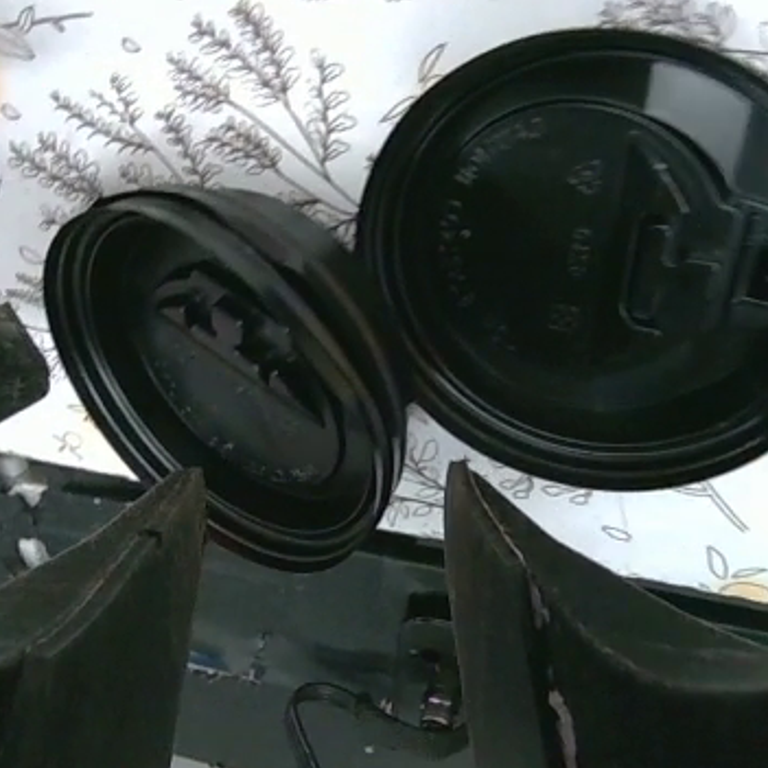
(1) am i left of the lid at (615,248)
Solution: yep
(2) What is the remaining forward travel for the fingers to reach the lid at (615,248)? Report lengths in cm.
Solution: 4.6 cm
